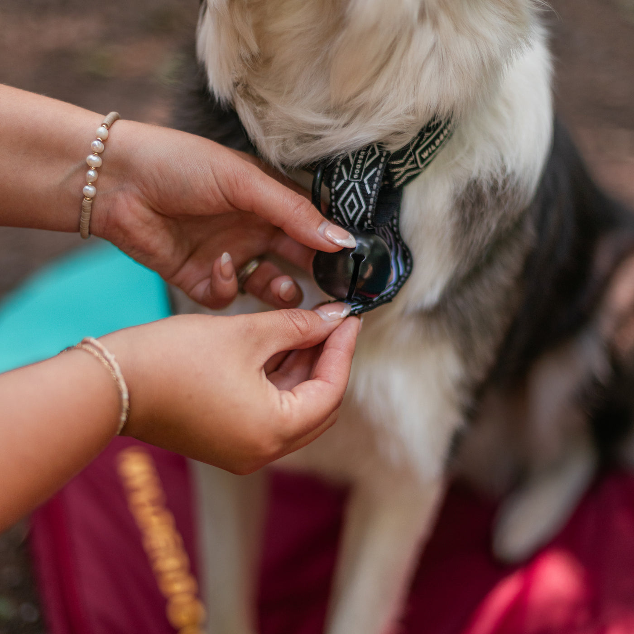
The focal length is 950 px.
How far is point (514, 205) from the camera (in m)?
0.451
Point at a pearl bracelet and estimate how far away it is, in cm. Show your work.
Pixel: (93, 173)
Edge pixels: (82, 236), (111, 112)
Size in pixels = √((111 - 82)² + (236 - 112)²) = 127 px
Physical size ≈ 5.9 cm
Distance from the camera = focal length × physical size / size in pixels = 950 × 5.9 / 127 = 44.1 cm
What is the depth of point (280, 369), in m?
0.436
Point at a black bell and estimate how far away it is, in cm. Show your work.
Pixel: (355, 269)
Edge pixels: (316, 282), (391, 257)
Size in pixels = √((391 - 316)² + (282 - 257)²) = 79 px
Physical size ≈ 3.5 cm
Distance from the camera = focal length × physical size / size in pixels = 950 × 3.5 / 79 = 42.1 cm
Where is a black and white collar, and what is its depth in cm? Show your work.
Pixel: (379, 198)
Edge pixels: (353, 314), (432, 120)
Size in pixels = √((432 - 353)² + (314 - 120)²) = 209 px
Physical size ≈ 9.3 cm
Distance from the camera = focal length × physical size / size in pixels = 950 × 9.3 / 209 = 42.3 cm
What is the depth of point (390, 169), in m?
0.416
